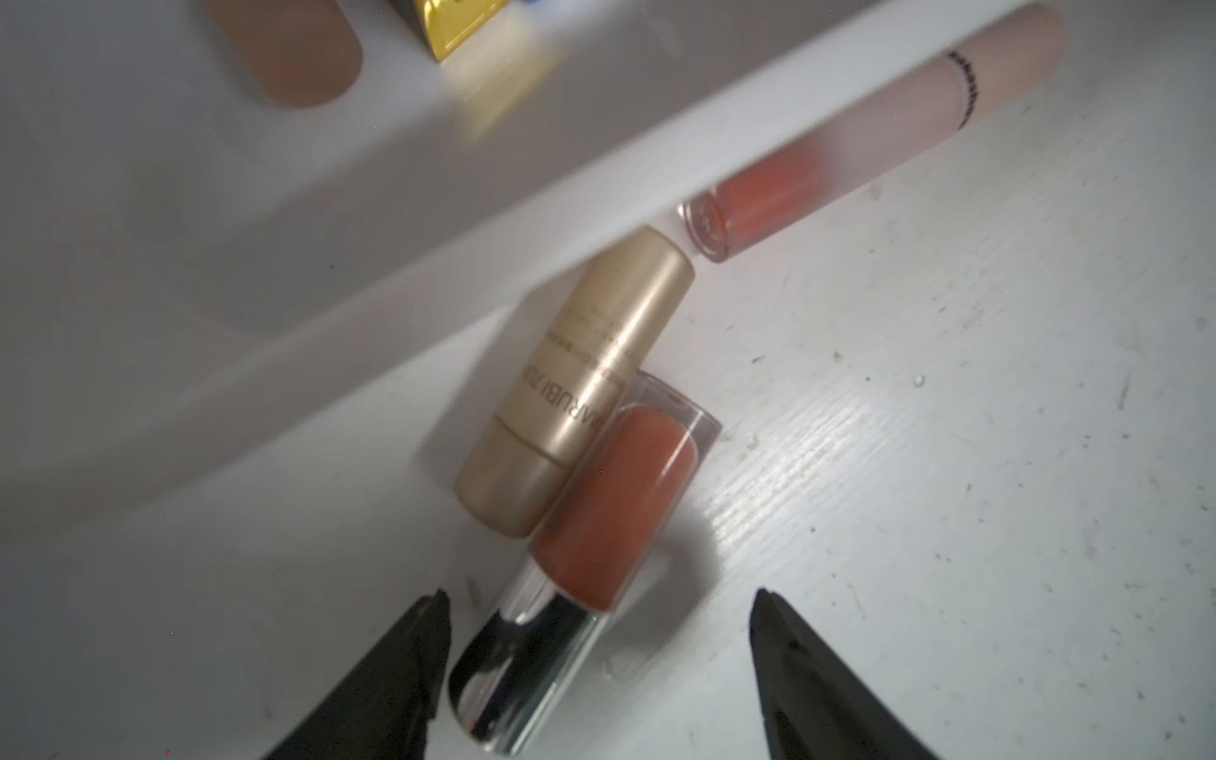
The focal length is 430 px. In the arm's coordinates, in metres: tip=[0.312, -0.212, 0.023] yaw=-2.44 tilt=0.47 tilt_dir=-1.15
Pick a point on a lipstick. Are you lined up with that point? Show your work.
Lipstick: at (513, 674)
Where the gripper would land: (600, 612)
Error right in the image ≈ -0.019 m
Error up in the image ≈ -0.007 m
Image right, in the arm's axes = (cos(yaw), sin(yaw)) = (cos(-2.44), sin(-2.44)) = (-0.764, -0.645)
Image up, in the arm's axes = (-sin(yaw), cos(yaw)) = (0.645, -0.764)
Move = error right × image right + error up × image up = -0.019 × (-0.764, -0.645) + (-0.007) × (0.645, -0.764) = (0.010, 0.018) m
Goal = tip + move = (0.312, -0.212) + (0.010, 0.018) = (0.322, -0.194) m
Length of the move = √(0.010² + 0.018²) = 0.021 m
Lined up (within 0.02 m)? 0.021 ≥ 0.02, so no
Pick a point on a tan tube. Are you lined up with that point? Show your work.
Tan tube: at (631, 289)
Where the gripper would land: (600, 612)
Error right in the image ≈ 0.005 m
Error up in the image ≈ 0.066 m
Image right, in the arm's axes = (cos(yaw), sin(yaw)) = (cos(-2.44), sin(-2.44)) = (-0.764, -0.645)
Image up, in the arm's axes = (-sin(yaw), cos(yaw)) = (0.645, -0.764)
Move = error right × image right + error up × image up = 0.005 × (-0.764, -0.645) + 0.066 × (0.645, -0.764) = (0.039, -0.054) m
Goal = tip + move = (0.312, -0.212) + (0.039, -0.054) = (0.351, -0.266) m
Length of the move = √(0.039² + (-0.054)²) = 0.067 m
Lined up (within 0.02 m)? 0.067 ≥ 0.02, so no
